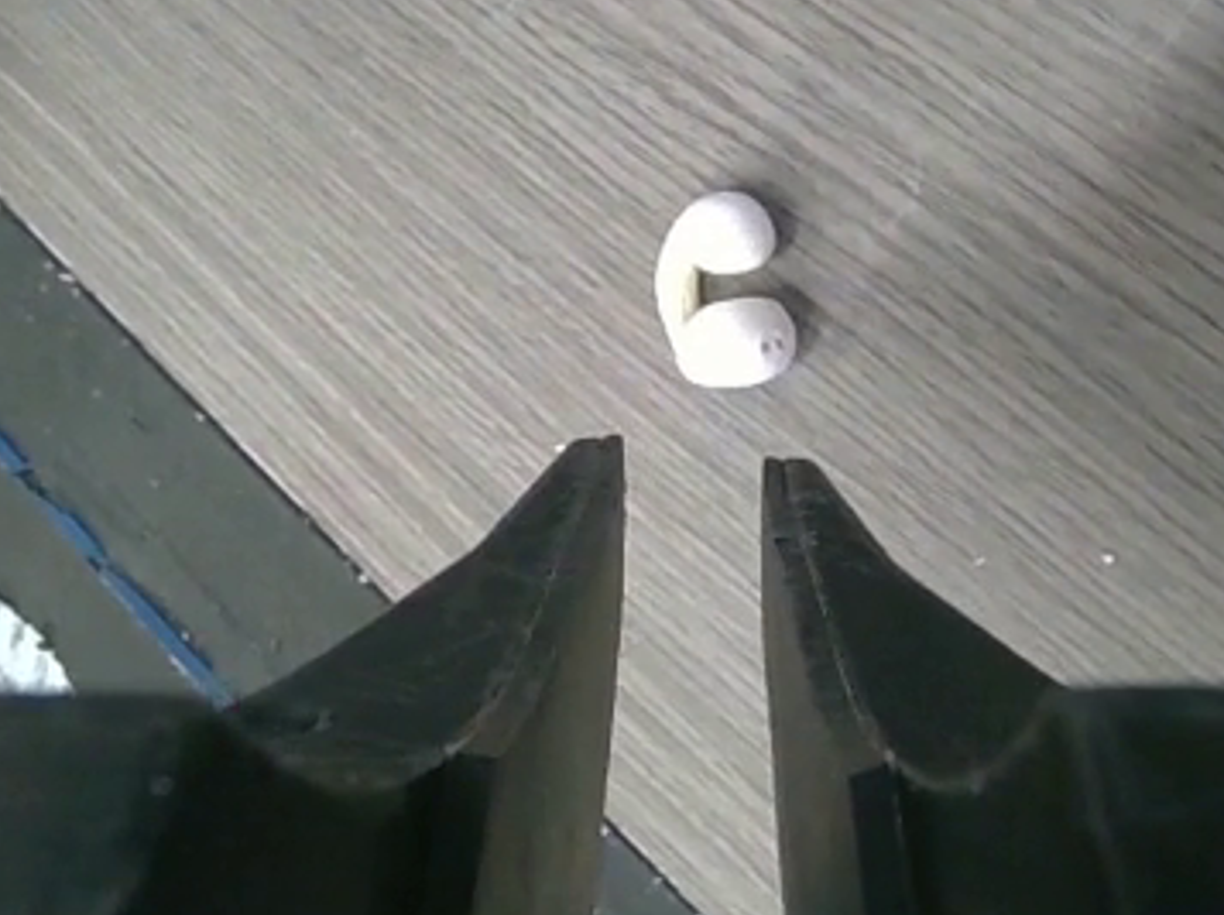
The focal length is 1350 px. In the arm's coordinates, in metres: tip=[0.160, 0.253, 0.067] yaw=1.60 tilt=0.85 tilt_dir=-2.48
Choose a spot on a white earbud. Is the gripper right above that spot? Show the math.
White earbud: pixel (732, 344)
Going straight down, the gripper lands at: (885, 391)
Gap right in the image ≈ -0.021 m
Gap up in the image ≈ 0.005 m
Image right, in the arm's axes = (cos(yaw), sin(yaw)) = (cos(1.60), sin(1.60)) = (-0.029, 1.000)
Image up, in the arm's axes = (-sin(yaw), cos(yaw)) = (-1.000, -0.029)
Move = gap right × image right + gap up × image up = -0.021 × (-0.029, 1.000) + 0.005 × (-1.000, -0.029) = (-0.004, -0.021) m
Target = tip + move = (0.160, 0.253) + (-0.004, -0.021) = (0.156, 0.232) m
Length of the move = √((-0.004)² + (-0.021)²) = 0.021 m
Lined up (within 0.02 m)? 0.021 ≥ 0.02, so no
